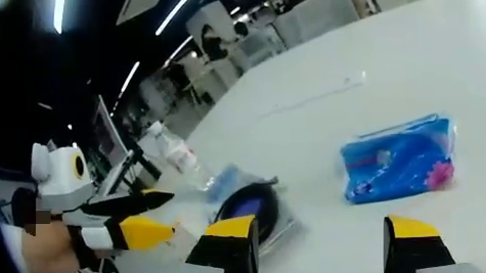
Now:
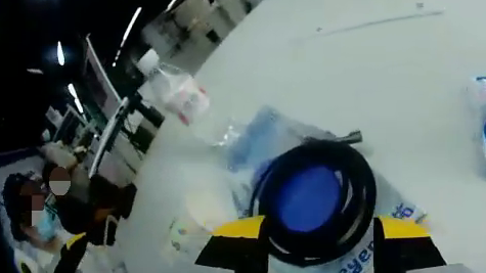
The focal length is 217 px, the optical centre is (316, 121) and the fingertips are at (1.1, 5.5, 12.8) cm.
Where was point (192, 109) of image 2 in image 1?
[184, 164]
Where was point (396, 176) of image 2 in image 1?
[294, 204]
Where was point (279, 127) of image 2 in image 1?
[237, 176]
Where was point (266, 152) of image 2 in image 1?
[228, 192]
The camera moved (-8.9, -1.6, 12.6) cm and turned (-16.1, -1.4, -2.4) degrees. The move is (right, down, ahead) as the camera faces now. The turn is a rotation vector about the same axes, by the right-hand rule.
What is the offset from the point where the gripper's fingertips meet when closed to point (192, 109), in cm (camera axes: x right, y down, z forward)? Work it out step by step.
Same point in image 1: (184, 164)
Lens distortion: too large to triangulate
Depth ≈ 25.3 cm
Right of the camera ≈ -16.3 cm
Down from the camera ≈ -1.5 cm
From the fingertips = (right, down, depth) - fingertips = (-16.3, -1.5, 25.3) - (1.1, 5.5, 12.8) = (-17.4, -7.0, 12.5) cm
If I closed now, would that point be between the fingertips? no
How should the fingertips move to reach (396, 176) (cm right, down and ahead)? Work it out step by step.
Same point in image 1: (294, 204)
Lens distortion: too large to triangulate
Depth ≈ 16.5 cm
Right of the camera ≈ 6.6 cm
Down from the camera ≈ 4.5 cm
From the fingertips = (right, down, depth) - fingertips = (6.6, 4.5, 16.5) - (1.1, 5.5, 12.8) = (5.5, -1.0, 3.7) cm
If I closed now, would that point be between the fingertips? no
